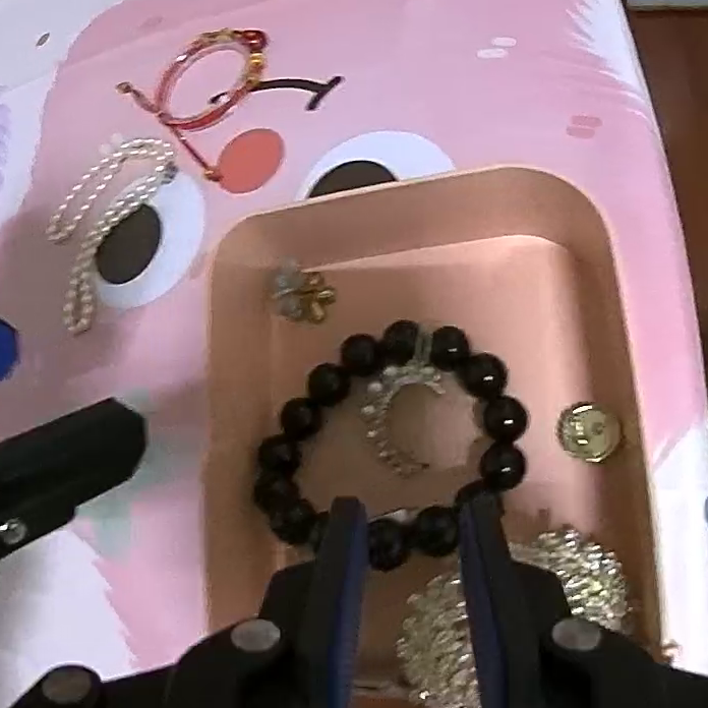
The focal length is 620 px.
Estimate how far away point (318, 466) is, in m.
0.215
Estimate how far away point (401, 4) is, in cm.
27.0
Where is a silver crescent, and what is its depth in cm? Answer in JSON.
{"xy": [378, 416], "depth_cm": 20.9}
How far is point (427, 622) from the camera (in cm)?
16.6
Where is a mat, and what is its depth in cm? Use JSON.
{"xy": [430, 20], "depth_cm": 26.2}
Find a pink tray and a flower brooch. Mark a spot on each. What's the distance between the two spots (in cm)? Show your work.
Pink tray: at (571, 332), depth ~ 20.8 cm
Flower brooch: at (298, 293), depth ~ 22.6 cm
Gap in the image plane ~ 9.7 cm
Depth gap = 22.6 - 20.8 = 1.8 cm
Distance = sqrt(gap in the image plane**2 + depth gap**2) = sqrt(9.7**2 + 1.8**2) = 9.9 cm
